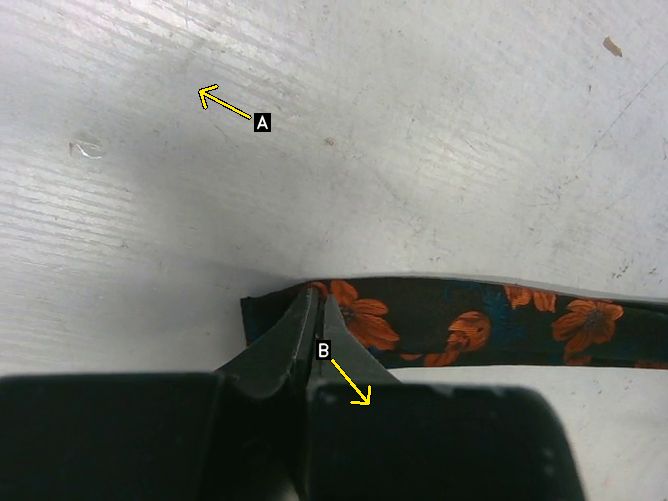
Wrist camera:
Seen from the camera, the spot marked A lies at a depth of 11.9 cm.
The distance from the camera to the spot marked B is 3.2 cm.
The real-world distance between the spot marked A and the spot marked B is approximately 11.2 cm.
